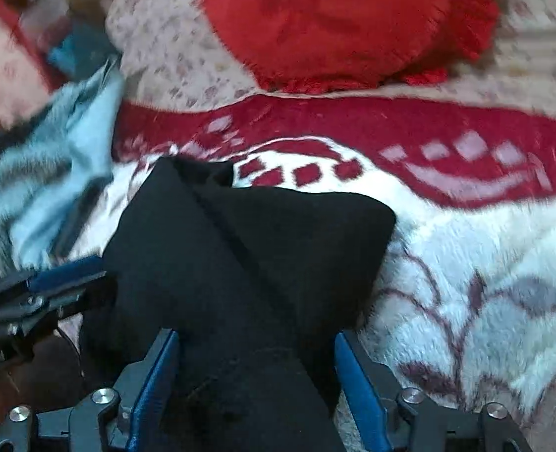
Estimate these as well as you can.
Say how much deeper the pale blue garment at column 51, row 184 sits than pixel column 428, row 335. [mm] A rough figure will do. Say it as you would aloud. three hundred seventeen millimetres
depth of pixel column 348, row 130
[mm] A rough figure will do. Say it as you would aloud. two hundred forty-three millimetres
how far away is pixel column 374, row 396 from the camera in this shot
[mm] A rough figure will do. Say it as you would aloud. seventy-four millimetres
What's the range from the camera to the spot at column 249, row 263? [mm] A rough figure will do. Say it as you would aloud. one hundred thirty-eight millimetres
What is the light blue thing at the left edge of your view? A piece of cloth
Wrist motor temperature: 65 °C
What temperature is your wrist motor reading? 65 °C
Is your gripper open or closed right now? Open
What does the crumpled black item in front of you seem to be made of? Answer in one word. Fabric
